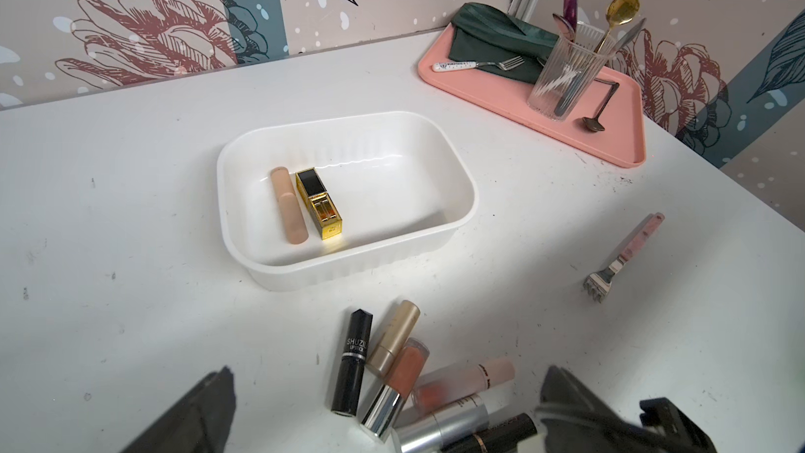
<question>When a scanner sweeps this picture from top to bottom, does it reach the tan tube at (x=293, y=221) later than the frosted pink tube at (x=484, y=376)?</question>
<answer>no</answer>
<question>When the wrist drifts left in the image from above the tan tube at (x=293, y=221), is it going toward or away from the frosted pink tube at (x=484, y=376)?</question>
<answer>away from</answer>
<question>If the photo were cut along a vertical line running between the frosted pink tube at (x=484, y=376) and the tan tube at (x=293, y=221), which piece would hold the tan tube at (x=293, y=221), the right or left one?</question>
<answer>left</answer>
